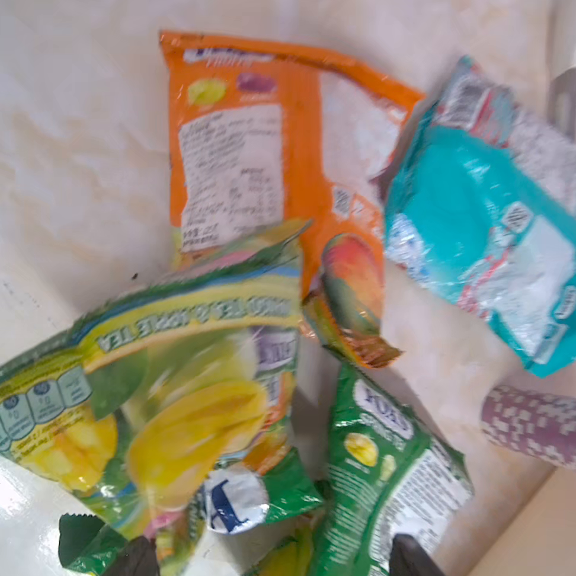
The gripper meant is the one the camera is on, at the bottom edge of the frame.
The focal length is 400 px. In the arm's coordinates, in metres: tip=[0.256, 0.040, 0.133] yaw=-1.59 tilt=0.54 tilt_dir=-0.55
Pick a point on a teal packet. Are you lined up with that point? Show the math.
Teal packet: at (505, 243)
Going straight down, the gripper lands at: (217, 477)
Gap right in the picture ~ 0.168 m
Gap up in the picture ~ 0.098 m
Picture right, in the arm's axes = (cos(yaw), sin(yaw)) = (cos(-1.59), sin(-1.59)) = (-0.019, -1.000)
Picture up, in the arm's axes = (-sin(yaw), cos(yaw)) = (1.000, -0.019)
Move = gap right * picture right + gap up * picture up = 0.168 * (-0.019, -1.000) + 0.098 * (1.000, -0.019) = (0.095, -0.170) m
Target = tip + move = (0.256, 0.040) + (0.095, -0.170) = (0.351, -0.130) m
Length of the move = sqrt(0.095**2 + (-0.170)**2) = 0.195 m
Lined up (within 0.02 m)? 0.195 >= 0.02, so no
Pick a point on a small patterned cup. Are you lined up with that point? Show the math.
Small patterned cup: at (554, 430)
Going straight down, the gripper lands at: (217, 477)
Gap right in the picture ~ 0.193 m
Gap up in the picture ~ 0.000 m
Picture right, in the arm's axes = (cos(yaw), sin(yaw)) = (cos(-1.59), sin(-1.59)) = (-0.019, -1.000)
Picture up, in the arm's axes = (-sin(yaw), cos(yaw)) = (1.000, -0.019)
Move = gap right * picture right + gap up * picture up = 0.193 * (-0.019, -1.000) + 0.000 * (1.000, -0.019) = (-0.004, -0.193) m
Target = tip + move = (0.256, 0.040) + (-0.004, -0.193) = (0.252, -0.153) m
Length of the move = sqrt((-0.004)**2 + (-0.193)**2) = 0.193 m
Lined up (within 0.02 m)? 0.193 >= 0.02, so no
